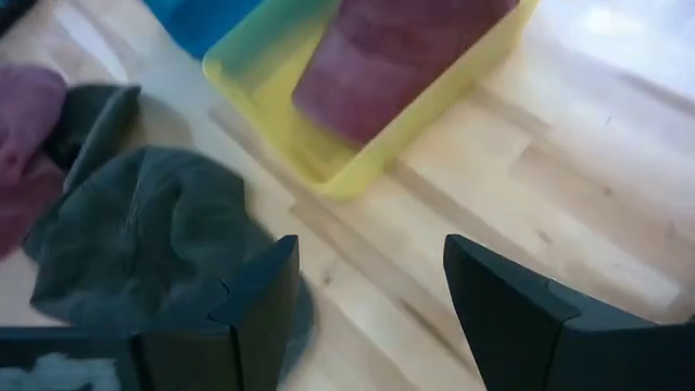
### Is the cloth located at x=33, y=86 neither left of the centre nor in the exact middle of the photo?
No

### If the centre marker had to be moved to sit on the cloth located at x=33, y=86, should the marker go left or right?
Left

